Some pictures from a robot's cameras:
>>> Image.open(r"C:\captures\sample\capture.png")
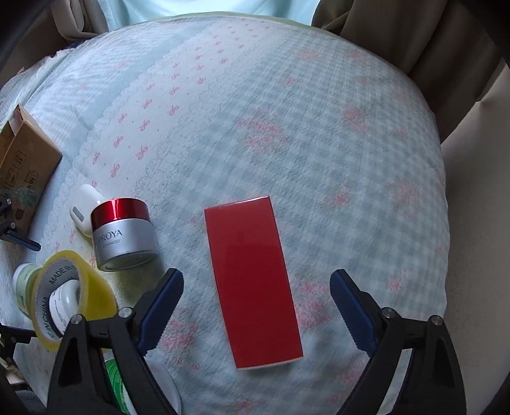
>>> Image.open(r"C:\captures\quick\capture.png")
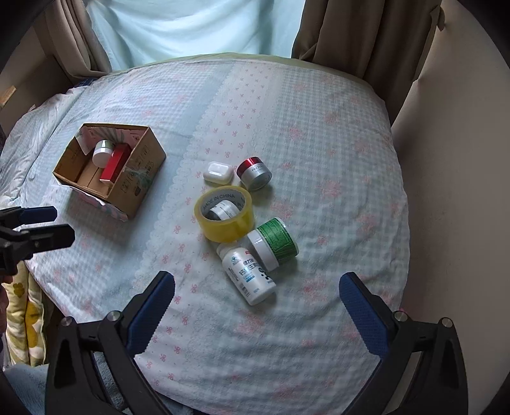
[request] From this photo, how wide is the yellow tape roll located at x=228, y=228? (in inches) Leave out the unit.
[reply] 3.4
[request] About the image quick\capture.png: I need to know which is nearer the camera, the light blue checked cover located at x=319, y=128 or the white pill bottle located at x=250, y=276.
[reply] white pill bottle
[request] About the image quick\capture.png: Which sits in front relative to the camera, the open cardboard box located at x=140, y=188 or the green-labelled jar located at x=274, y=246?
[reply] green-labelled jar
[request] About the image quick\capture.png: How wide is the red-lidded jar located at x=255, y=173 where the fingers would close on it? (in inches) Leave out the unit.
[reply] 2.0
